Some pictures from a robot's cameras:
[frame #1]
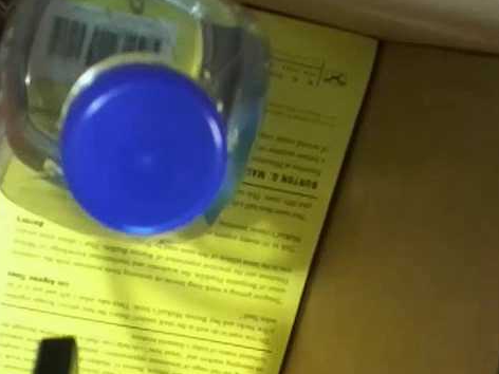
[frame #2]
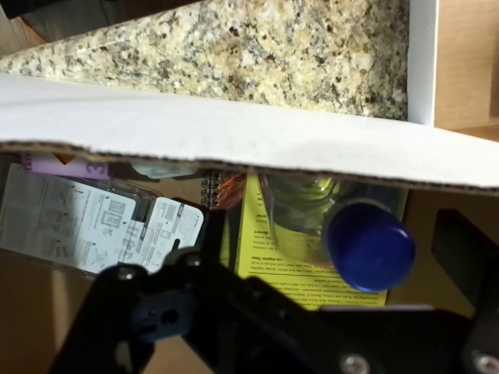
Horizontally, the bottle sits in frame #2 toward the right.
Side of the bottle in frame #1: left.
